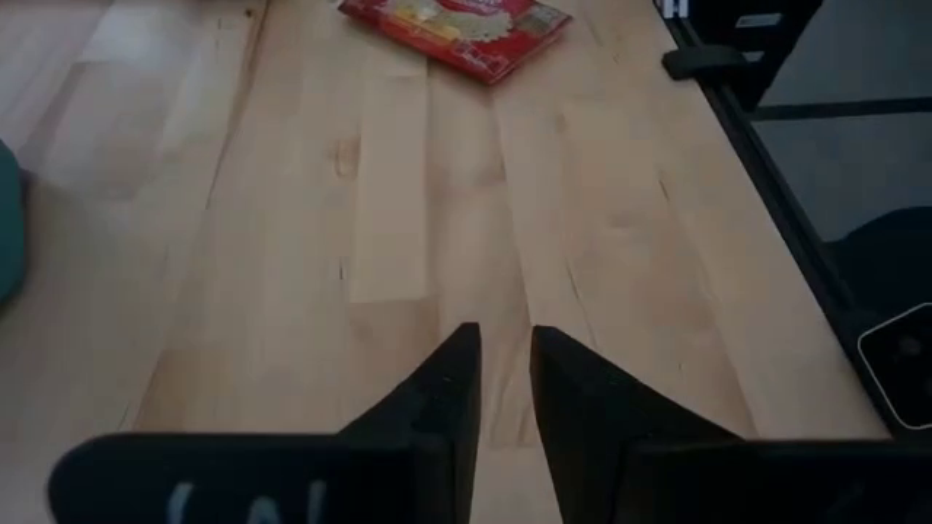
[request] How distant is the red popcorn bag at pixel (481, 35) from the gripper fingertips (inches)? Return JSON.
[reply] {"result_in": 12.2}
